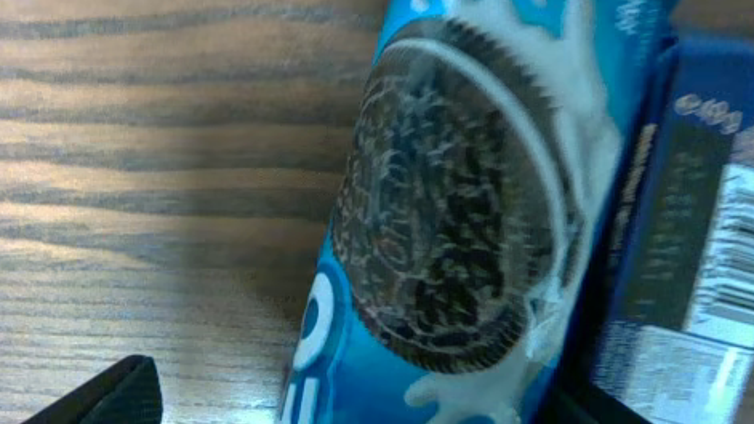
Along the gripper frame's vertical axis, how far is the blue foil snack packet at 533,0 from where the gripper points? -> 65 mm up
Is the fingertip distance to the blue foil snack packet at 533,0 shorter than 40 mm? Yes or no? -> no
